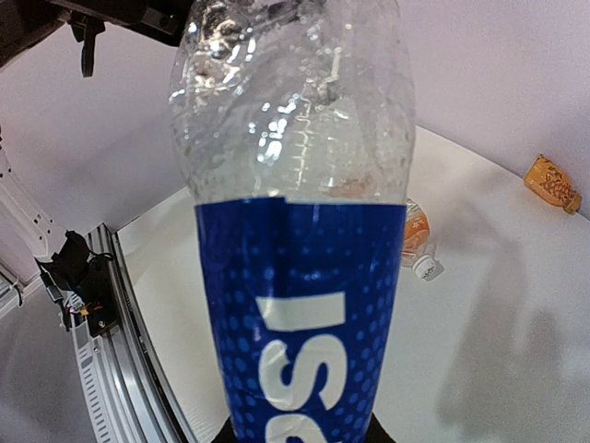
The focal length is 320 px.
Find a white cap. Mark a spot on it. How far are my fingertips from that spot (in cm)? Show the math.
Where the fingertips would meet: pixel (300, 382), depth ~ 9.3 cm
White cap: pixel (425, 267), depth ~ 39.0 cm
Ahead = object depth - fingertip depth = 39.0 - 9.3 = 29.7 cm
Right of the fingertips ~ 16.9 cm
Down from the fingertips ~ 0.9 cm
Straight-line distance = sqrt(ahead**2 + right**2 + down**2) = sqrt(29.7**2 + 16.9**2 + 0.9**2) = 34.2 cm
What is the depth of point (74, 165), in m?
0.565
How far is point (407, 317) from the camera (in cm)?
38.9
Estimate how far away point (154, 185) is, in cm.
71.6
